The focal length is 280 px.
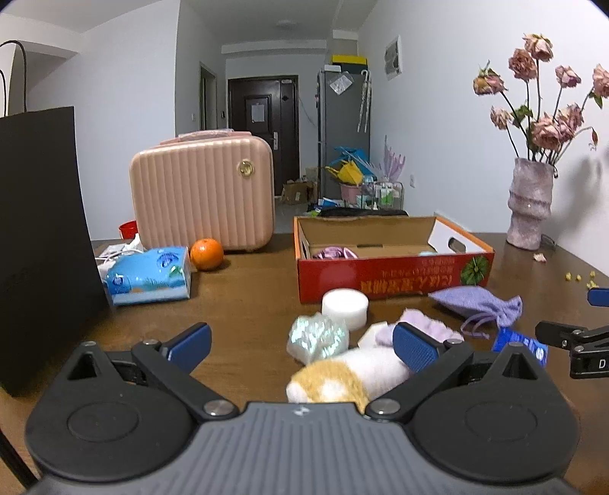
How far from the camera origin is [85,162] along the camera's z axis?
2318 mm

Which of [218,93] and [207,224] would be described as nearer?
[207,224]

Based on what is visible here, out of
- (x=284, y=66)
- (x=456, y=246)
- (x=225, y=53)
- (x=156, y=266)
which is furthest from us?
(x=284, y=66)

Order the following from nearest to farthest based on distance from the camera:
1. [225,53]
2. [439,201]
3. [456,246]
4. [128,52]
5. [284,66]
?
[456,246]
[439,201]
[128,52]
[225,53]
[284,66]

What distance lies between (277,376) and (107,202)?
3.147 metres

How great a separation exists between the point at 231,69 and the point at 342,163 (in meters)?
2.901

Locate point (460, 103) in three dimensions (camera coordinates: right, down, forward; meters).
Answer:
(0.800, -0.767, 1.138)

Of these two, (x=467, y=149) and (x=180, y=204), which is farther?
(x=467, y=149)

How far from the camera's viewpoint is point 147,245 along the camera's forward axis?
0.550 meters

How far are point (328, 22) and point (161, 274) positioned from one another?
3.990 m

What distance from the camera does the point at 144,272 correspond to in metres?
0.387

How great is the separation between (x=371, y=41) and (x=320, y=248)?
2.917 metres

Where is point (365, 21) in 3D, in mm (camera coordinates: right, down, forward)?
(728, -2733, 2446)

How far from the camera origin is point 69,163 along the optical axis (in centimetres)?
28.8

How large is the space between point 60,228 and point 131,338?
18.5 centimetres

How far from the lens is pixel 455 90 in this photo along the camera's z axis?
3.763ft

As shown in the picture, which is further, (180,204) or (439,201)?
(439,201)

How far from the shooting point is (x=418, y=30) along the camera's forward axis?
1.352m

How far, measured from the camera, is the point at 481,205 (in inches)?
43.58

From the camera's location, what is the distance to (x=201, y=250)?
491 millimetres

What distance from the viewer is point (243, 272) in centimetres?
50.5

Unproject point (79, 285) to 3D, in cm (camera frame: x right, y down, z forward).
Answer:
(-33.5, 4.6, 32.8)

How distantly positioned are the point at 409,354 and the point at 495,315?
0.885 feet
